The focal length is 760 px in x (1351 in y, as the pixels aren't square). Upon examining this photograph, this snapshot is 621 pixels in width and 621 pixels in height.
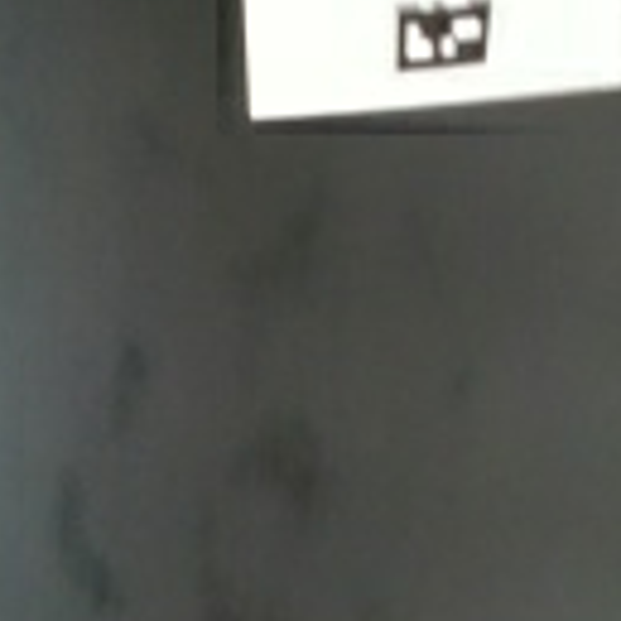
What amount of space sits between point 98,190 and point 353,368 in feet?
0.22

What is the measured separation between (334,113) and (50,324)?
2.99 inches

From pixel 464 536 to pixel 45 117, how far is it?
0.12 metres

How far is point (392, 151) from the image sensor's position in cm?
18.2

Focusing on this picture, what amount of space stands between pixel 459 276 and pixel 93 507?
0.325 feet

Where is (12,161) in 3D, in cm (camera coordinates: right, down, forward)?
(-7.1, -2.0, 18.5)

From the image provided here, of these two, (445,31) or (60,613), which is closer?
(445,31)

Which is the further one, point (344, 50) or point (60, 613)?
point (60, 613)

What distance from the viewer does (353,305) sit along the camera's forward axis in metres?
0.19

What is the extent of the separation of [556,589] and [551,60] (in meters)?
0.08

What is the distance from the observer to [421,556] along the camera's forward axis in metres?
0.20

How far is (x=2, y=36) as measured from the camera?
0.595 feet

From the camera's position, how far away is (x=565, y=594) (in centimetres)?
19.7

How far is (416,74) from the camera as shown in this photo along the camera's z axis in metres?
0.18

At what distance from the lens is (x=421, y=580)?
0.20m

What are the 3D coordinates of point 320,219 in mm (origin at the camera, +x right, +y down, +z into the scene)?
(2, -13, 185)

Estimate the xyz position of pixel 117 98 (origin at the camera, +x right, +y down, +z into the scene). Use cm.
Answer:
(-4.5, -2.8, 18.3)

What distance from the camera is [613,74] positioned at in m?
0.18

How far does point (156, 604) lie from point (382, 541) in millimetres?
60

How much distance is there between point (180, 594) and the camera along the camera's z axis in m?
0.20
